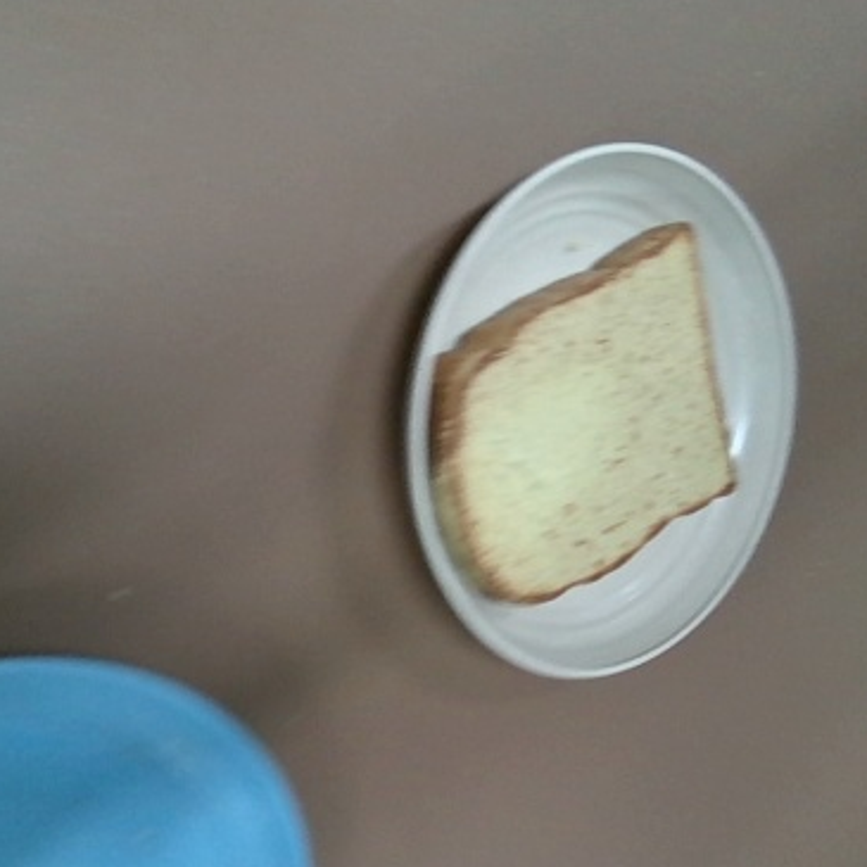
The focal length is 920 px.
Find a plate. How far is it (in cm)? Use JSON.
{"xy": [595, 195], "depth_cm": 34.1}
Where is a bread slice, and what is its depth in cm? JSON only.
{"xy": [580, 433], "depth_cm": 34.9}
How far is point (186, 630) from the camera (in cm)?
30.0
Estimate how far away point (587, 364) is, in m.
0.344
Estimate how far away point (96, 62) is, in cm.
25.2
